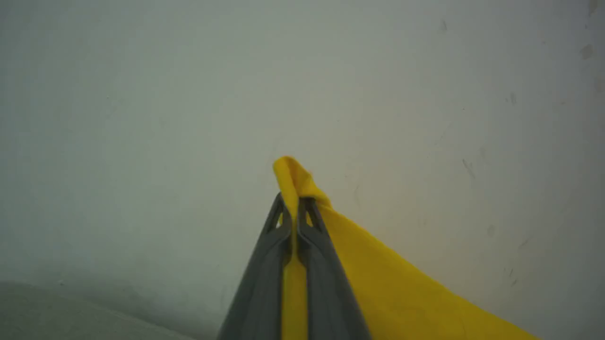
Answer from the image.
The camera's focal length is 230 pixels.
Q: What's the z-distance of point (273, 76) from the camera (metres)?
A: approximately 0.281 meters
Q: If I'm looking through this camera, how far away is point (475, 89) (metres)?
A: approximately 0.274 meters
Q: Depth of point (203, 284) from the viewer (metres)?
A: approximately 0.358 meters
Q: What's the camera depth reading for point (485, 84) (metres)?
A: approximately 0.272 meters
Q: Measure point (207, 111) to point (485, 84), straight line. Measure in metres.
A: approximately 0.339 meters
